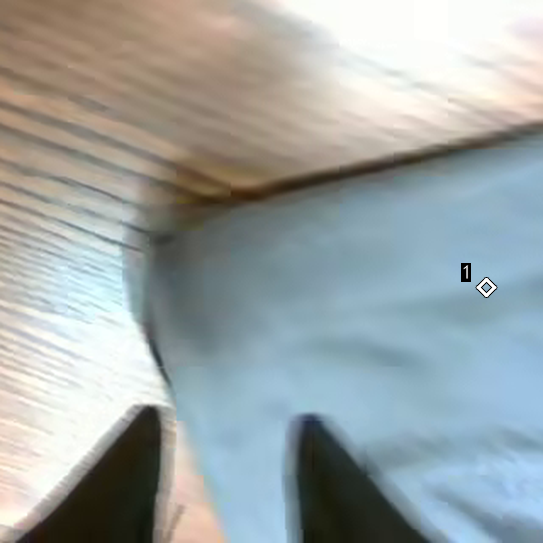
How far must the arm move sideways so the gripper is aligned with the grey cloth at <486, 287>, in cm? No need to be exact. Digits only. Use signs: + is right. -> +7
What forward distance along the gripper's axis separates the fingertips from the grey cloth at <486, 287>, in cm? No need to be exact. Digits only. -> 7
